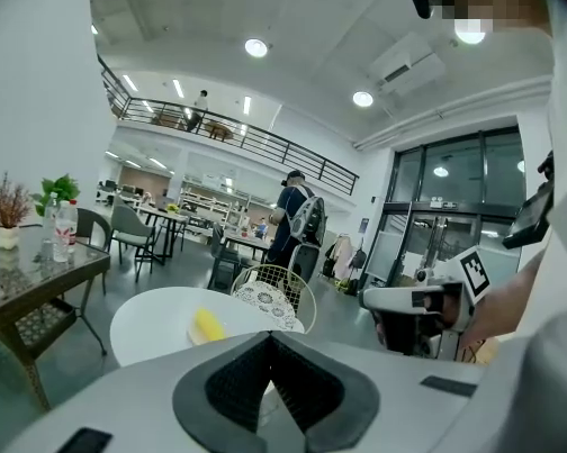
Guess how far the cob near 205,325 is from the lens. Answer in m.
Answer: 0.367 m
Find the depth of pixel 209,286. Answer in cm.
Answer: 200.7 cm
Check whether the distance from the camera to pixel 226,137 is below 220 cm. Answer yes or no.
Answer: No
